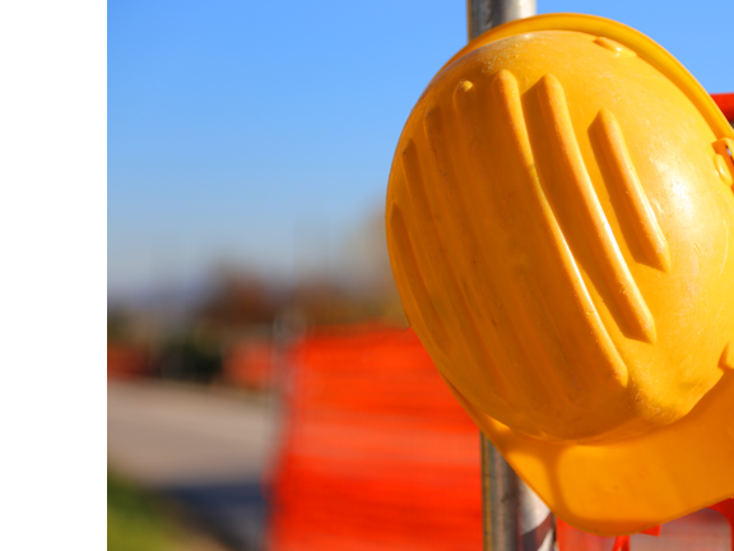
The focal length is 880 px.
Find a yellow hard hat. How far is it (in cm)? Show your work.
Position in the image: (593, 271)
Edge pixels: (497, 29), (688, 512)
Size in the image = √((688 − 497)² + (512 − 29)²) = 519 px
Actual size ≈ 26.8 cm
Distance = focal length × actual size ÷ size in the image = 880 × 26.8 ÷ 519 = 45.4 cm
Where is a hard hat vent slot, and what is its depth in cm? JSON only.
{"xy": [733, 168], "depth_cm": 46.9}
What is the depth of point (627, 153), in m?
0.431
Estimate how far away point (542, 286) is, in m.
0.427
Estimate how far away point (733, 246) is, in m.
0.454
